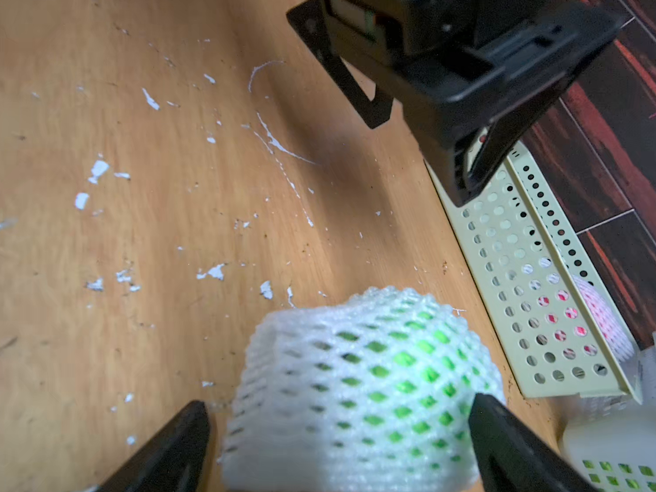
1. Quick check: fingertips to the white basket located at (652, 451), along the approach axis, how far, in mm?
~80 mm
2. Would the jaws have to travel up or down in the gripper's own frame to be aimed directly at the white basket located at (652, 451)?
down
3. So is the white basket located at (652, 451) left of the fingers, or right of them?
right
